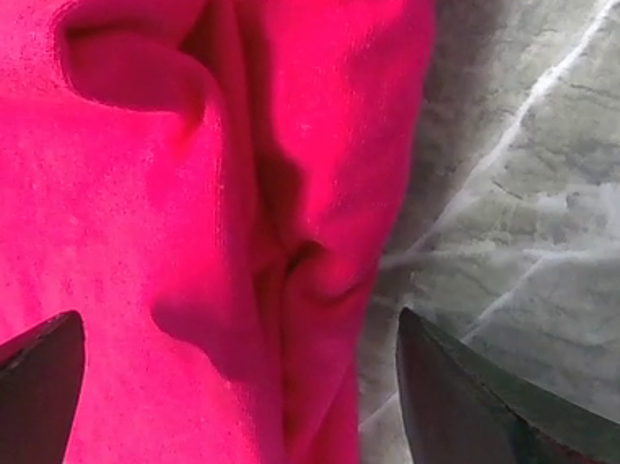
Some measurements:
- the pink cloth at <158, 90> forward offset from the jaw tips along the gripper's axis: 7 millimeters.
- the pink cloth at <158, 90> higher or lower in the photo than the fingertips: Higher.
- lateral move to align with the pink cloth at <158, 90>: Left by 12 millimeters.
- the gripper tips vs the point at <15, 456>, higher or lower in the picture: Higher.
